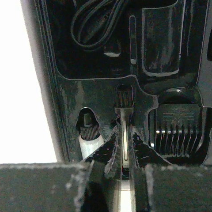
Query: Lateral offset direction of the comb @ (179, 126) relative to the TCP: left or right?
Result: Pretty sure it's right.
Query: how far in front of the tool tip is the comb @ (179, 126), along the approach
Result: Around 0.6 cm to go.
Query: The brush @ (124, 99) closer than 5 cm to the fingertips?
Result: yes
